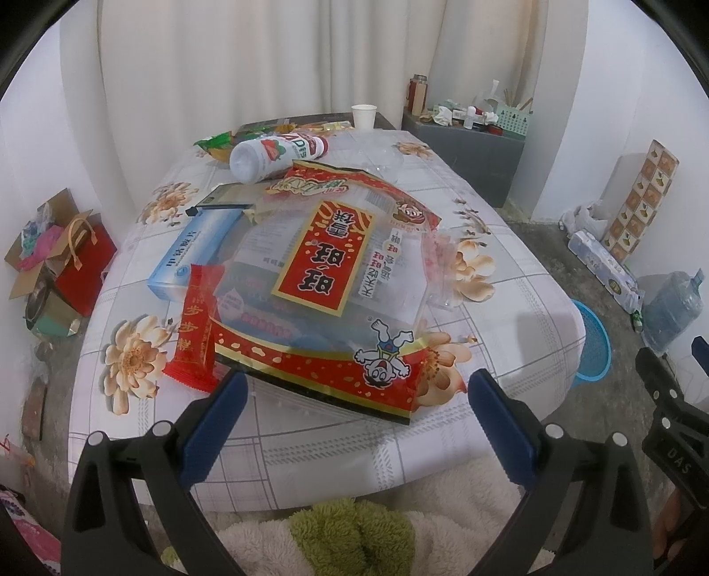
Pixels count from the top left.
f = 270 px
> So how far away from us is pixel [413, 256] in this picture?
22.2 centimeters from the camera.
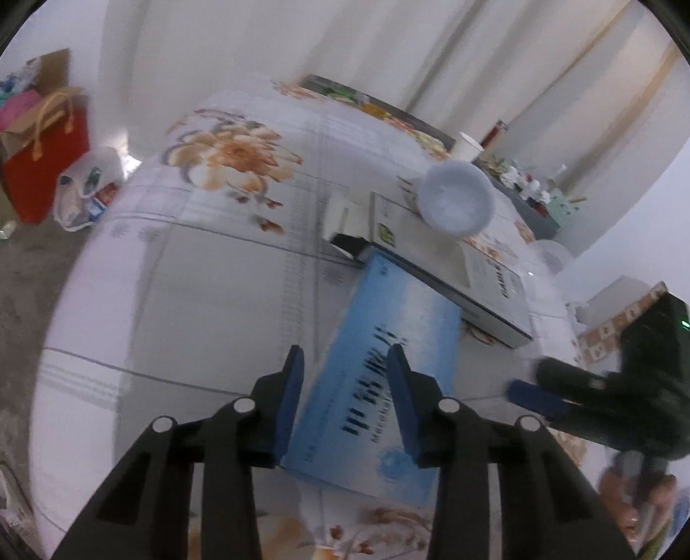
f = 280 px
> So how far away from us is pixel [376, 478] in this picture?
9.2 centimeters from the camera.
